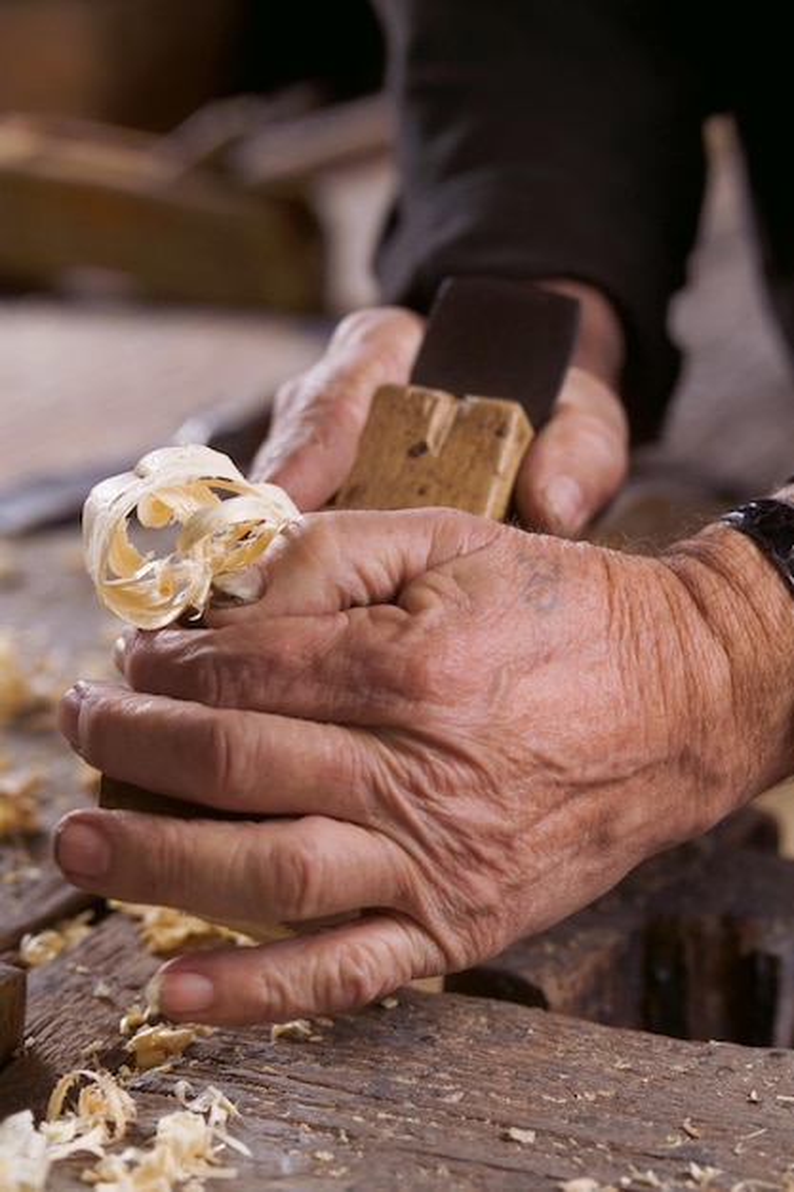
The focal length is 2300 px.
Q: So how far is the wooden block at [436, 452] from the curled wood shaving at [200, 537]? No need to be exact.
A: 4 inches
Q: Q: distance between point [271, 857] and point [694, 815]? No need to be exact.
A: 5 inches
Q: Kindly provide the distance between point [294, 749] and point [136, 878]. No need to be exact.
A: 2 inches
Q: What distance separates the curled wood shaving at [200, 537] from the camera? No need to be exact.
A: 21 inches
Q: I'd like the distance from the camera to point [294, 749]. No need to be exact.
A: 20 inches
Q: which one is more distant point [136, 878] or the wooden block at [436, 452]
A: The wooden block at [436, 452]
